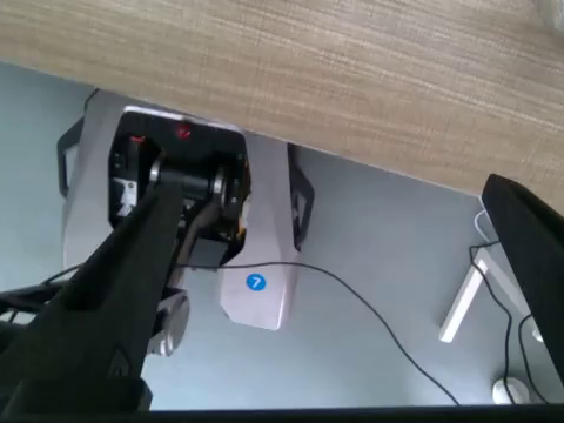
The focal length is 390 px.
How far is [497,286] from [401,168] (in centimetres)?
104.9

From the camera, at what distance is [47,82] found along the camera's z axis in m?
1.060

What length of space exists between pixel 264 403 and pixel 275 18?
1376 millimetres

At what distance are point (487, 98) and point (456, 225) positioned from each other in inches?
35.50

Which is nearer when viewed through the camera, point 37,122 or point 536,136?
point 536,136

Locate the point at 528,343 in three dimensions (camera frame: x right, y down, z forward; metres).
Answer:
(0.795, 0.427, 1.197)

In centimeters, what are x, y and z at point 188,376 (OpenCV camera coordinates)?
(-32.4, 57.6, 135.6)

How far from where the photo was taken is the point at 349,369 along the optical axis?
51.16 inches

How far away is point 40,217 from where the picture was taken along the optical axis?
1210 millimetres

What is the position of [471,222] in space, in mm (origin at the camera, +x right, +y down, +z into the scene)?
(543, 32, 1073)

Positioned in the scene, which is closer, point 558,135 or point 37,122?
point 558,135

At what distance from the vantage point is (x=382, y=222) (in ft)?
3.615

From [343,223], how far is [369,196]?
0.109 metres

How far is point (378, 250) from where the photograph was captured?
3.721 feet

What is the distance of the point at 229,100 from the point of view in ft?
0.935

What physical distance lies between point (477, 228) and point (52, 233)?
128.3cm

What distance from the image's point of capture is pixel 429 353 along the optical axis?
124.3 cm

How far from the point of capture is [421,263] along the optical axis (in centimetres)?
113.5

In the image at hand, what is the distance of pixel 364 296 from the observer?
1.194 m

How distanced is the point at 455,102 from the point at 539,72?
0.189 ft

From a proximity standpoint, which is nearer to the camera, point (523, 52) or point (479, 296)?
point (523, 52)
